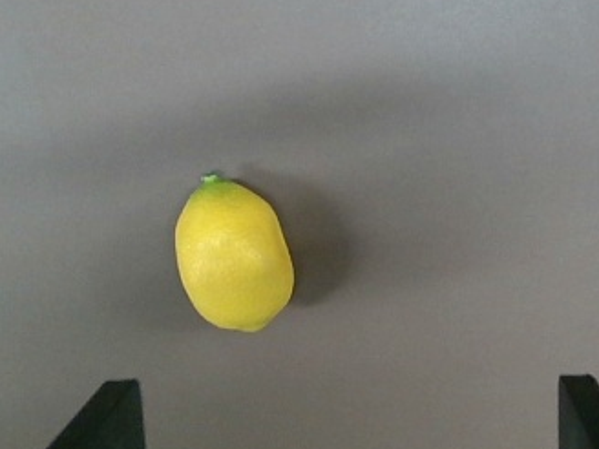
<question>Camera distance of the lemon at (236, 256)?
1: 19cm 2: 38cm</question>
<answer>2: 38cm</answer>
<question>Measure longest side of the lemon at (236, 256).
1: 5cm 2: 10cm</question>
<answer>2: 10cm</answer>
<question>Measure the width of the lemon at (236, 256) from the image.
1: 6cm 2: 51cm 3: 12cm 4: 25cm</question>
<answer>1: 6cm</answer>
